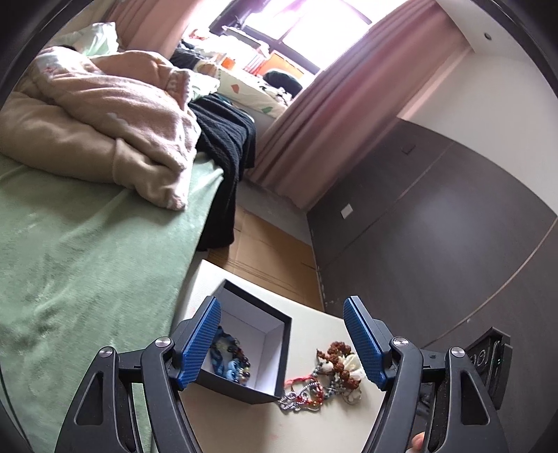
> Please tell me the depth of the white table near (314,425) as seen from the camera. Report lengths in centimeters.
22.3
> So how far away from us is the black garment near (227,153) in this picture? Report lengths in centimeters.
58.8
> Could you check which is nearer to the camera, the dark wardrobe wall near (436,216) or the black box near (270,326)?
black box
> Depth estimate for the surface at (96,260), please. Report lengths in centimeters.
19.4
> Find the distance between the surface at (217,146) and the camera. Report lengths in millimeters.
562
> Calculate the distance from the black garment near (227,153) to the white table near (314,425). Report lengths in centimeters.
67.5
